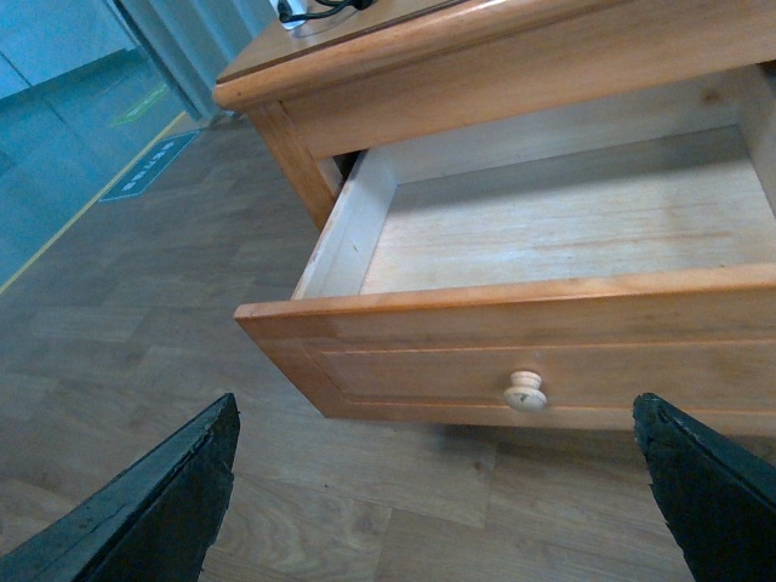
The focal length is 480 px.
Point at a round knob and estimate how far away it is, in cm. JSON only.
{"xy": [524, 394], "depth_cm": 28.2}
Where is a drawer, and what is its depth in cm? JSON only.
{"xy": [586, 245], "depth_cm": 39.7}
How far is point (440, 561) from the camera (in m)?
0.558
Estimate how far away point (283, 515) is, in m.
0.672
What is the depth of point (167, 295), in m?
1.184
